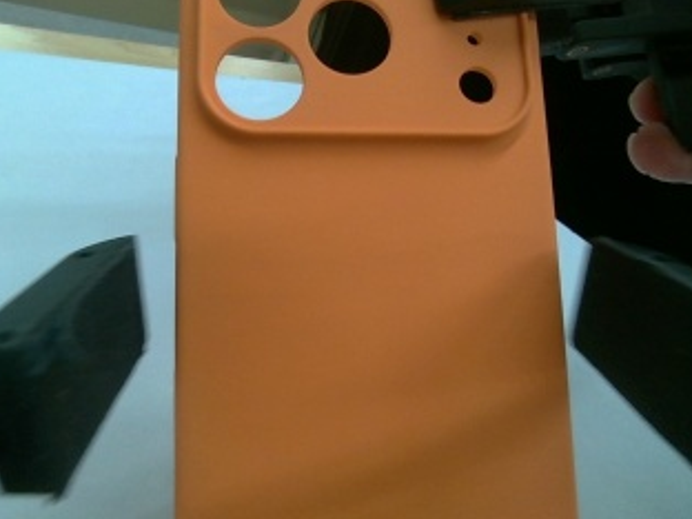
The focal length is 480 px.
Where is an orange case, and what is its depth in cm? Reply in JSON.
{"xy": [371, 296], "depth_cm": 7.9}
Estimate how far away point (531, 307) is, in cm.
8.2
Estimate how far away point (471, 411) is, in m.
0.079
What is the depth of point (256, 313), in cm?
7.7
